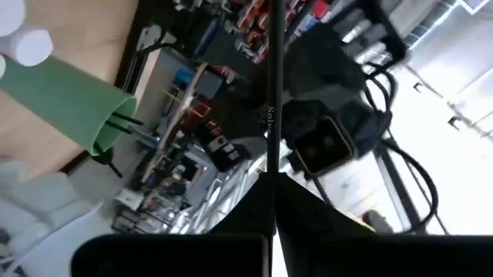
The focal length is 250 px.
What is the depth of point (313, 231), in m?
0.060
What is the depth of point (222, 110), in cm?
20.4
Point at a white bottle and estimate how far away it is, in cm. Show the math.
Position in the image: (26, 45)
Edges: (26, 25), (26, 65)
Size in pixels = 65 - 25 = 40 px
True size ~ 2.4 cm
Depth = focal length * true size / size in pixels = 250 * 2.4 / 40 = 15.0 cm
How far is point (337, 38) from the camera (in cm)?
17.2
